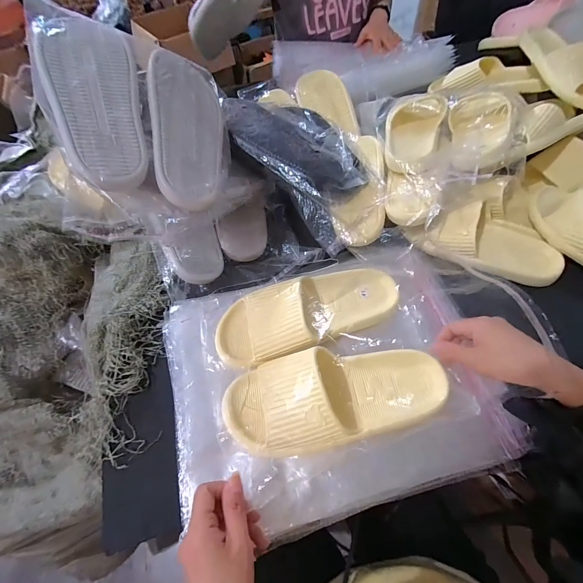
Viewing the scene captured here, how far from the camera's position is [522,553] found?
1.789 feet

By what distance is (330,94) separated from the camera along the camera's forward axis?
2.157 feet

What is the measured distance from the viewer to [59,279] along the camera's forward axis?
1.839ft

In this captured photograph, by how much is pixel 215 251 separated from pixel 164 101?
219 mm

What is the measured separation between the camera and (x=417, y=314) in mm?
429

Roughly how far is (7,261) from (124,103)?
1.236ft

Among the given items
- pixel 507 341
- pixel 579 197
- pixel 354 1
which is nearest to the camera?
pixel 507 341

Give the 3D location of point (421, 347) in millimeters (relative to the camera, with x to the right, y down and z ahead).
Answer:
(180, 78, 415)

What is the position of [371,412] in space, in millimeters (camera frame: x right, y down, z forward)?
(94, 144, 355)

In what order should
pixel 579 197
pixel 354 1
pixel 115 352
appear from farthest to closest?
pixel 354 1 → pixel 579 197 → pixel 115 352

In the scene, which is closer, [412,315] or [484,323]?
[484,323]

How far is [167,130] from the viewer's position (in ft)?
1.302

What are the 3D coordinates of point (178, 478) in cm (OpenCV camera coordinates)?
(-13.4, 22.2, 35.5)

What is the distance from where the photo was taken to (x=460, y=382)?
0.358 m

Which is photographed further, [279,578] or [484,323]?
[279,578]

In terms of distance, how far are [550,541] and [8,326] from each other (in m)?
1.040

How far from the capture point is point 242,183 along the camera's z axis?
48.5 centimetres

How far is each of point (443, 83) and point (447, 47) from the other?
127 millimetres

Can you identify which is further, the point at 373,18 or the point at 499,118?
the point at 373,18

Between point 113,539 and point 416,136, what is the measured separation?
28.70 inches

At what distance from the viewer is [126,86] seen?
0.391 m

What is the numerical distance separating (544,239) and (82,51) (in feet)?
2.379

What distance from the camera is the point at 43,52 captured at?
1.189 feet
